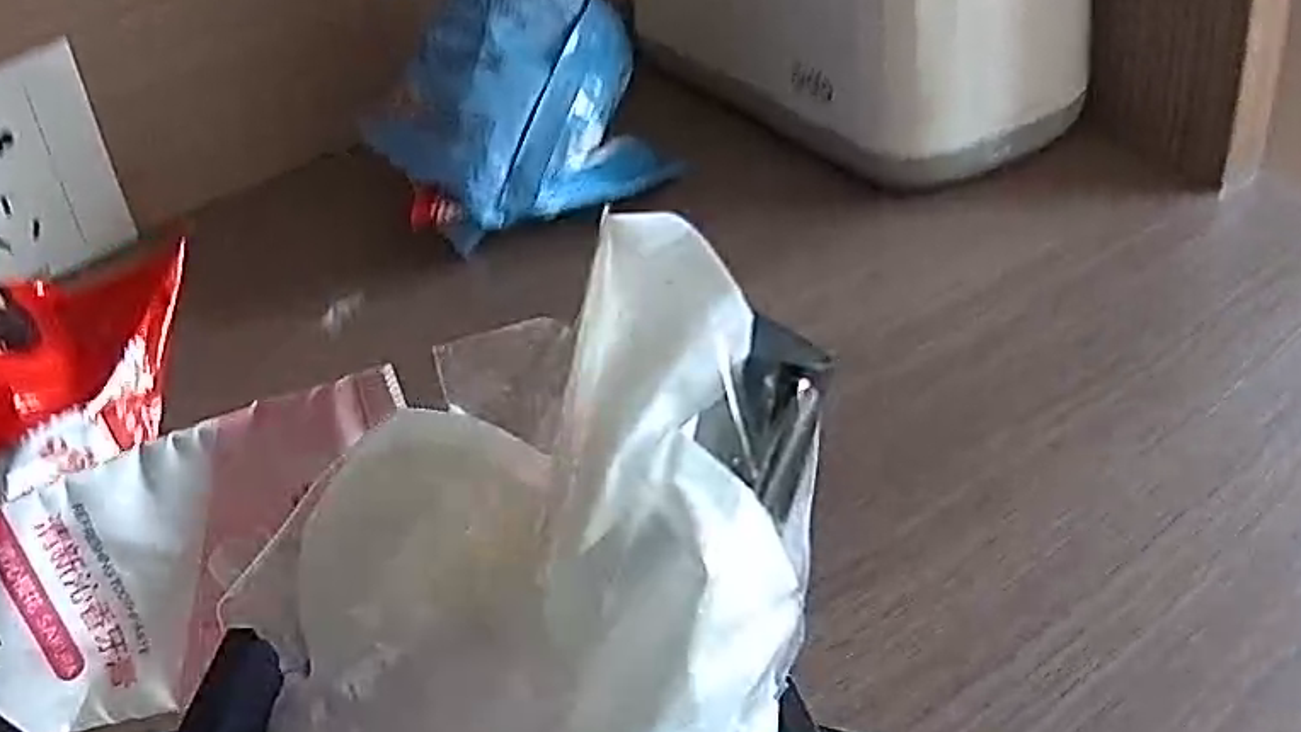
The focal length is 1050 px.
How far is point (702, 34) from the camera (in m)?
0.373
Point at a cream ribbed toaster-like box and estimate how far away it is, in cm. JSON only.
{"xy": [882, 2], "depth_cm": 28.3}
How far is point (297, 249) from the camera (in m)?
0.357
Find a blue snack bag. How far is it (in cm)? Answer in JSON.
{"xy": [494, 125], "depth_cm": 29.7}
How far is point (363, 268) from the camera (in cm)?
33.9
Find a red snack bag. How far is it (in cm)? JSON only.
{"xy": [31, 378], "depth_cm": 21.9}
